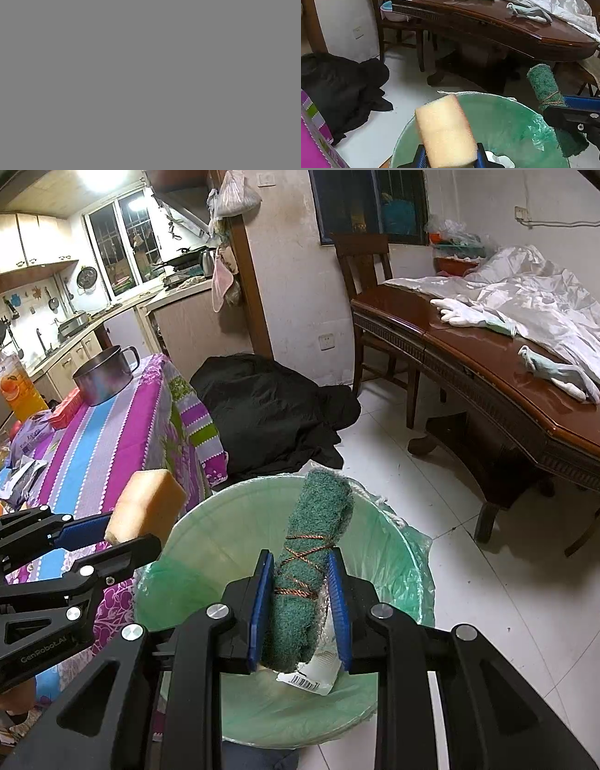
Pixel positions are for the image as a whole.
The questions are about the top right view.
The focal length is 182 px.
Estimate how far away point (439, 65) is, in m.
1.20
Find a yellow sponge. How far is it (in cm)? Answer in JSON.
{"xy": [446, 133], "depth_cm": 11.0}
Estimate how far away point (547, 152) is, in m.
0.24
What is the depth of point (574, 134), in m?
0.12
